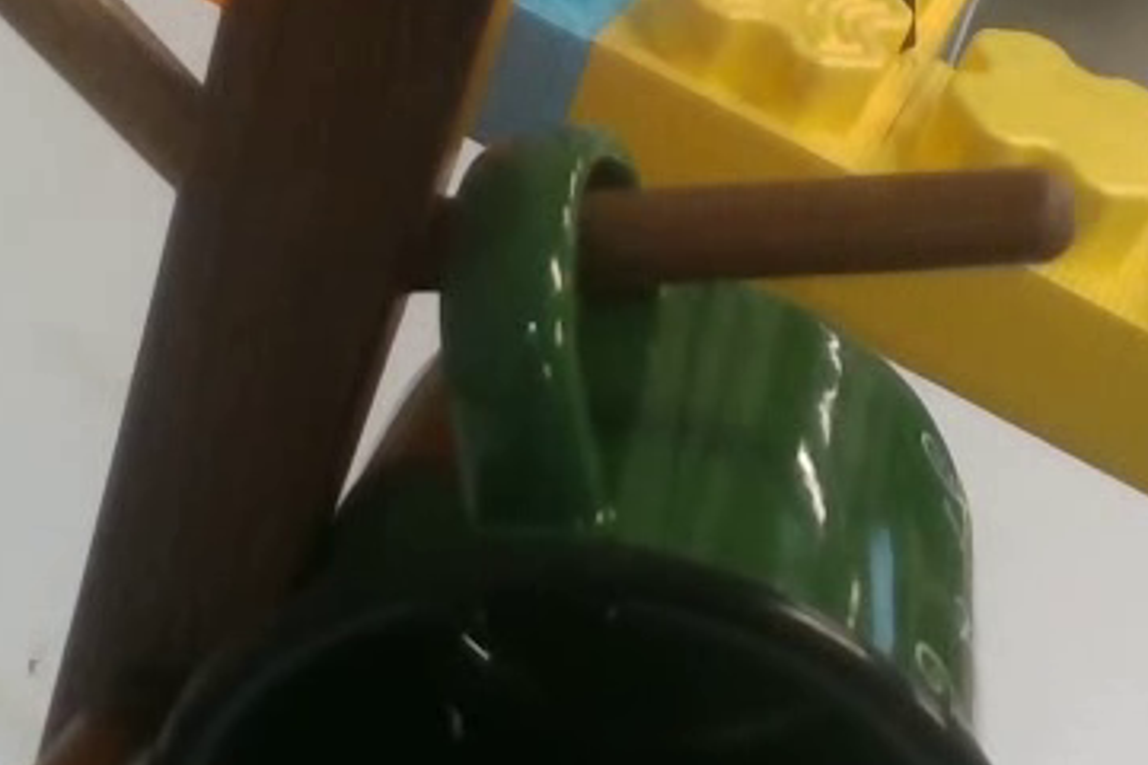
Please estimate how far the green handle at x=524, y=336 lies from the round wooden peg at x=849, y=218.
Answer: 2.8 centimeters.
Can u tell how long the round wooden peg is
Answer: 4.0 centimeters.
